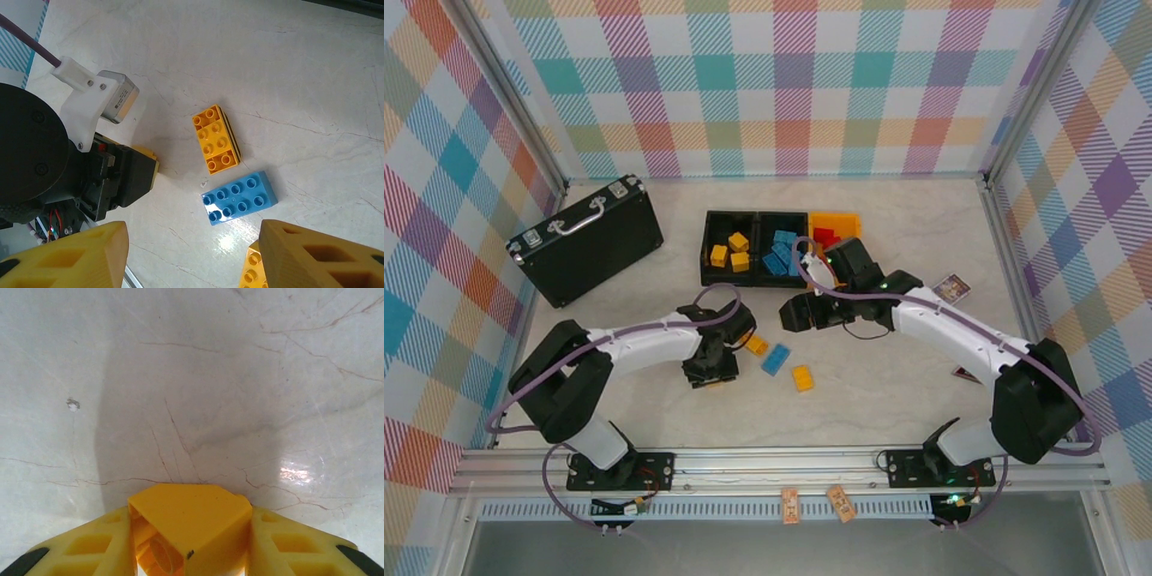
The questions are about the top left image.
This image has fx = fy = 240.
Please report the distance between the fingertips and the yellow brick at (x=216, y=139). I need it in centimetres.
~14.4 cm
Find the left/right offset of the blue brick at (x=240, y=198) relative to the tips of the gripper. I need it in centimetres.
right by 4.4 cm
